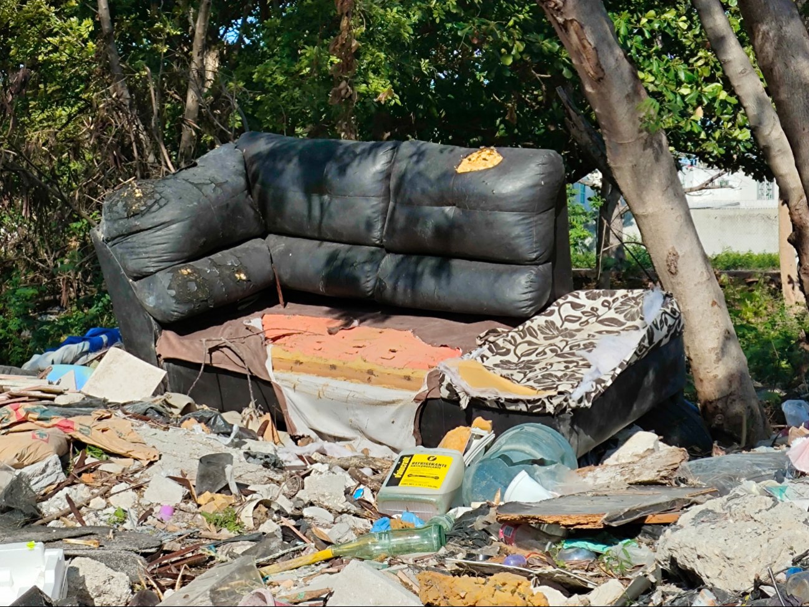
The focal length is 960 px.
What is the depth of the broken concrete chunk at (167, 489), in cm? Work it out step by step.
Edges: (148, 484), (181, 501)
Physical span ≈ 18.4 cm
Apparent span = √((181 − 148)² + (501 − 484)²) = 37 px
Depth = focal length × physical span / apparent span = 960 × 18.4 / 37 = 477.4 cm
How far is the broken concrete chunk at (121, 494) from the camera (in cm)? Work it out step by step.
Edges: (107, 499), (139, 499)
Physical span ≈ 15.2 cm
Apparent span = 139 − 107 = 32 px
Depth = focal length × physical span / apparent span = 960 × 15.2 / 32 = 456.0 cm
